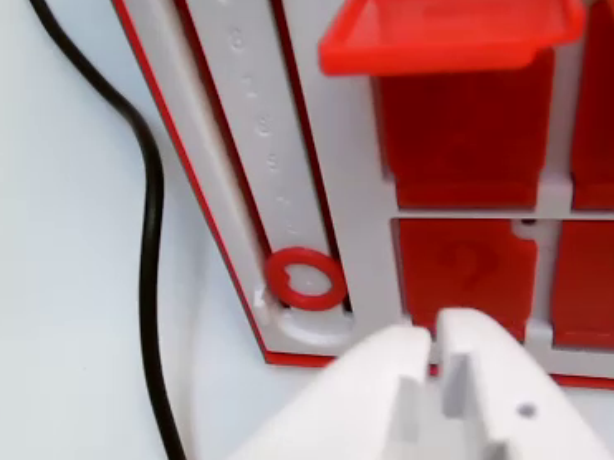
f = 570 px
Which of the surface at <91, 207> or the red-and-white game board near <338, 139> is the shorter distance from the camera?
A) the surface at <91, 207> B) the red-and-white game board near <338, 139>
B

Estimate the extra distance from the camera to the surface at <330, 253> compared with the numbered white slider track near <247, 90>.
0.021 m

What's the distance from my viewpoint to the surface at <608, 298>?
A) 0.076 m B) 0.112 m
B

